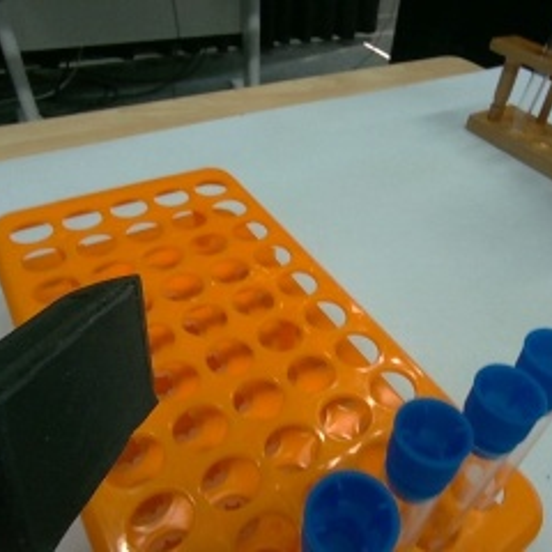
If you read the photo like a line of Hebrew text, does the test tube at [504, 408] come before or after the middle?

before

The test tube should sit in the middle of the final image. Trimming is not allowed, only adding canvas: which side, left or right?

right

If a hook dragged the blue cap at [431, 442] horizontally until it lined up with the picture's centre, would it move right or left?

left

